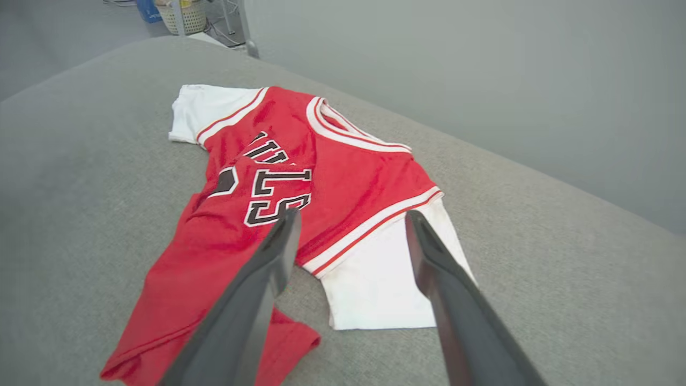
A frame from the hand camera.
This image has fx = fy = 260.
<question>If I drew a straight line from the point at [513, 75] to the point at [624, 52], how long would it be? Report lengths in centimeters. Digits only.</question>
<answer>14.2</answer>
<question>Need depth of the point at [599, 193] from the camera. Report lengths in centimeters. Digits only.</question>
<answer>48.6</answer>
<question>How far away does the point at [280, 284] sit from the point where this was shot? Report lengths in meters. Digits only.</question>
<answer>0.086</answer>
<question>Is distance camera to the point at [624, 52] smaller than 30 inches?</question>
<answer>Yes</answer>
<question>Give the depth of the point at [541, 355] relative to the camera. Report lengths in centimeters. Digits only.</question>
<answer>20.2</answer>
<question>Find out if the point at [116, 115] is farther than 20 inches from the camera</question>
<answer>No</answer>
